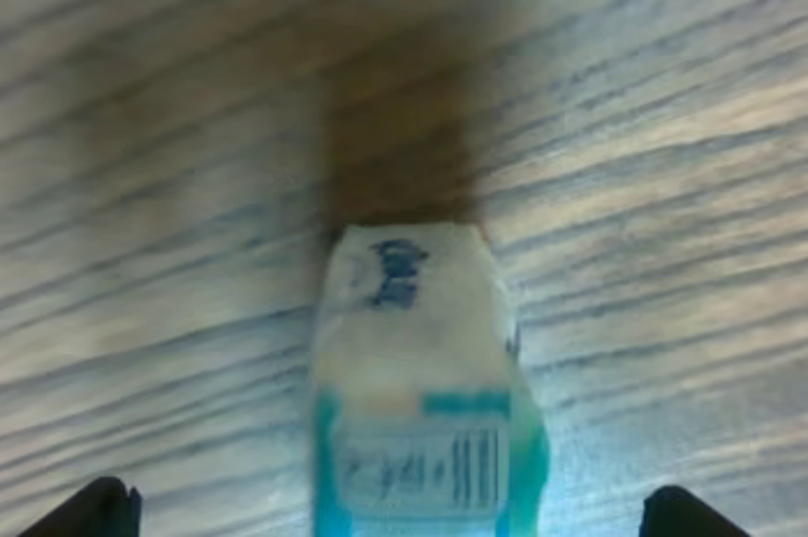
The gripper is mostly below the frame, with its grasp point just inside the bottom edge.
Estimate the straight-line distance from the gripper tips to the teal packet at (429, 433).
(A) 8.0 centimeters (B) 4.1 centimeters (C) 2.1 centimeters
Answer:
C
